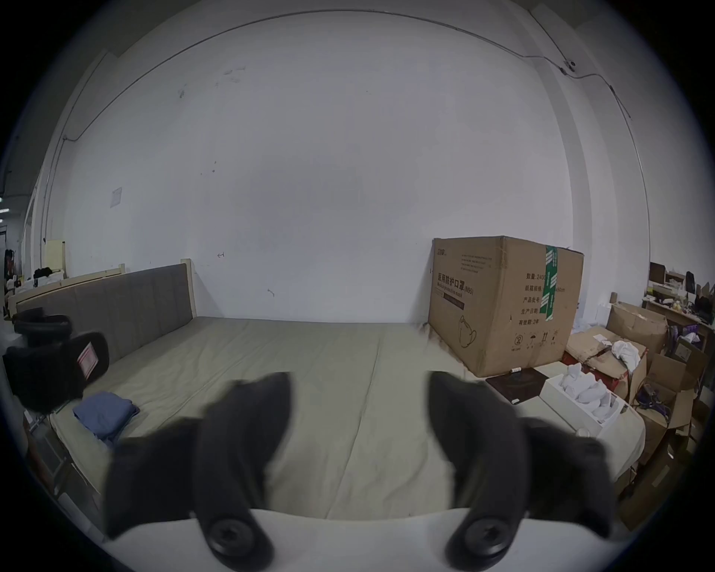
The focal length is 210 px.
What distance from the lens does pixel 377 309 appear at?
1207mm

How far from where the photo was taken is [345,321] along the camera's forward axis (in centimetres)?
121.3

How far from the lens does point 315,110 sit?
3.207 ft

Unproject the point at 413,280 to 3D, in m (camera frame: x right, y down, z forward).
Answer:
(0.322, -0.031, 1.187)

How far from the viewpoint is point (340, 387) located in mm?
606

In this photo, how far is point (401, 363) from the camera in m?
0.758

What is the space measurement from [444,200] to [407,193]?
22.7cm

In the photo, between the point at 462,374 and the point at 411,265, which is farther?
the point at 411,265

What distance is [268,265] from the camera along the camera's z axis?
3.741 ft

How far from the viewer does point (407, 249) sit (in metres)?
1.155

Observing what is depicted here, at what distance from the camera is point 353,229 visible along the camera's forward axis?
112.6 centimetres

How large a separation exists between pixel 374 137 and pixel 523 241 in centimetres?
97.1

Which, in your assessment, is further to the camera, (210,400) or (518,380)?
(518,380)

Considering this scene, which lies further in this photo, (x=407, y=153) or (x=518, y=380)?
(x=407, y=153)

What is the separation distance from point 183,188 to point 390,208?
1.387 metres

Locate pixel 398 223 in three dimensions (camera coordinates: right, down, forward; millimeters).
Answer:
(228, -346, 1127)

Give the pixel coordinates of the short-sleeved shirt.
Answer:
(105, 413)

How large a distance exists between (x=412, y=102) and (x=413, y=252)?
987 mm
